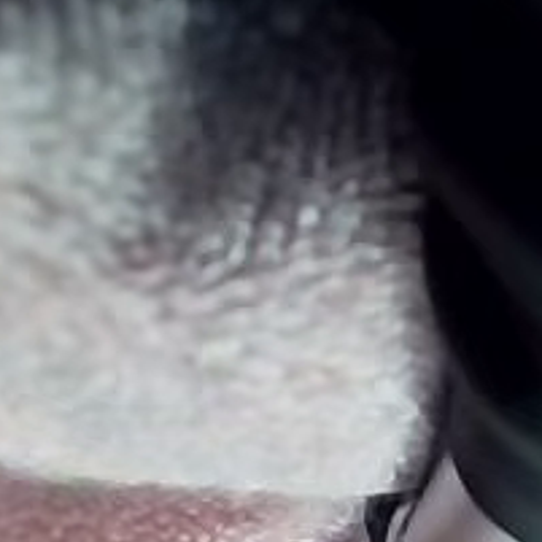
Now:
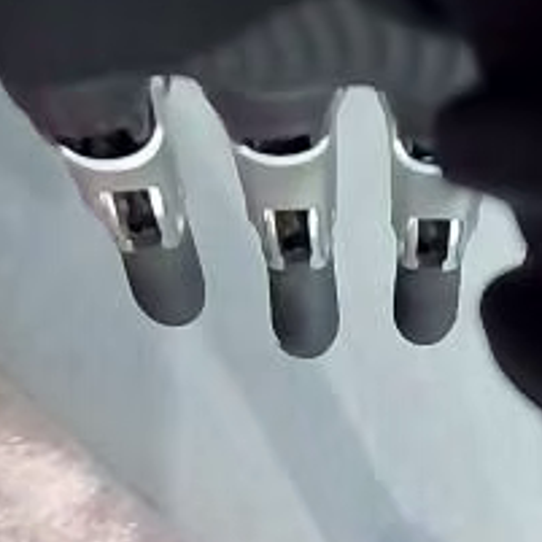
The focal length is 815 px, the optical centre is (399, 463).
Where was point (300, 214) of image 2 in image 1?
hidden
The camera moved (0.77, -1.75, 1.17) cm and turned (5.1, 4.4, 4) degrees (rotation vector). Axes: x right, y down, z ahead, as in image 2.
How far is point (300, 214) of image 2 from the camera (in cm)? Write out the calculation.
Match in image 1: hidden, so can't triangulate
Depth by eye ≈ 16.3 cm
